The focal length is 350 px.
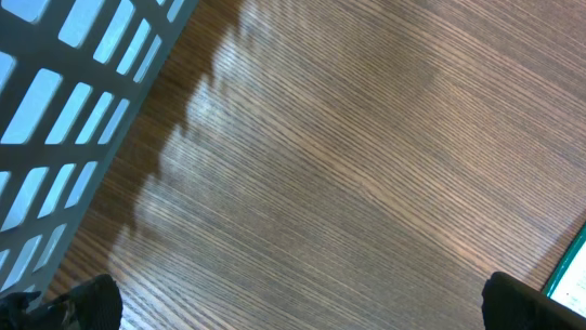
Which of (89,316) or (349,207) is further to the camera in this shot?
(349,207)

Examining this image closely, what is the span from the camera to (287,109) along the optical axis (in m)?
0.236

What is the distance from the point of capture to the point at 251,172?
235 mm

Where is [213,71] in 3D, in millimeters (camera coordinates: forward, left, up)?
(236, 52, 62)

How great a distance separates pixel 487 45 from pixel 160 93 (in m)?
0.224

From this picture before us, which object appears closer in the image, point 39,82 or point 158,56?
point 39,82

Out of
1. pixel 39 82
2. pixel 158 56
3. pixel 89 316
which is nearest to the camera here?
pixel 89 316

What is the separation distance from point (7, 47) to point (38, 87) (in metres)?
0.024

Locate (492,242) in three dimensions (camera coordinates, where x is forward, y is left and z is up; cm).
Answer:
(23.6, -13.7, -5.4)

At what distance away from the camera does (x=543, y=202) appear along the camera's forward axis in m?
0.236

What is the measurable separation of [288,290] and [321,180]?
7.7 cm

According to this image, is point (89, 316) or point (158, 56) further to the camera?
point (158, 56)

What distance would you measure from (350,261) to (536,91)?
0.175 m

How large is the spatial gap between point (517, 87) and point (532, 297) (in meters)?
0.213

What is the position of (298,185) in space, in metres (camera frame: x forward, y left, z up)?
(0.235, -0.004, -0.014)

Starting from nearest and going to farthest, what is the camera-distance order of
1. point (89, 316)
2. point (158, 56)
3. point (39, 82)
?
1. point (89, 316)
2. point (39, 82)
3. point (158, 56)

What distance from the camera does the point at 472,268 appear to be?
0.235 m

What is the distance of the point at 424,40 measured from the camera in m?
0.237

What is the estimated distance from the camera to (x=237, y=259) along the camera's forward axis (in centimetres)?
23.5

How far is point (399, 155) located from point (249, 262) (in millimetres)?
124

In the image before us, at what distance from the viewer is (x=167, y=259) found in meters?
0.234

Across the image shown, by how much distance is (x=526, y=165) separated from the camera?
0.775 ft

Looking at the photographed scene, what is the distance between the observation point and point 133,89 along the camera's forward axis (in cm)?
21.1
